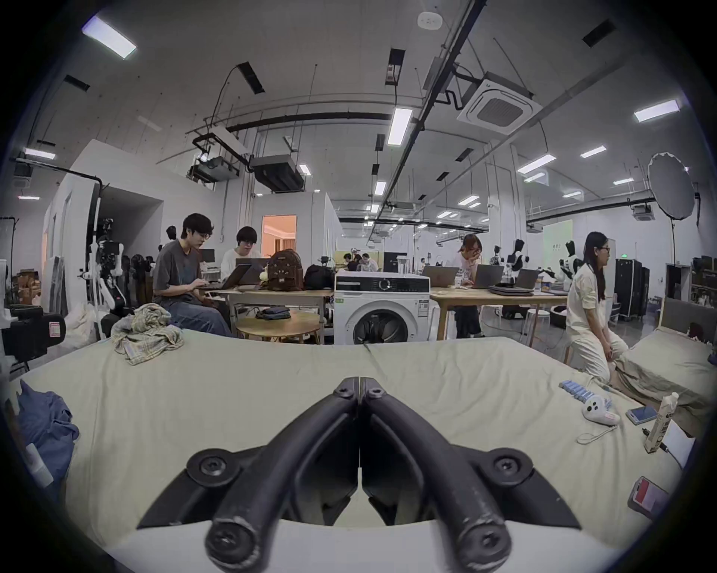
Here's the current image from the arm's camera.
farther from viewpoint point (454, 159) vs point (217, 431)	Point (454, 159).
depth reading for point (346, 293)	1.2 metres.
more remote of point (195, 370) and point (310, 231)	Point (310, 231).
range to point (337, 129)	5.0 metres.
point (373, 159) camera distance	6.3 metres.
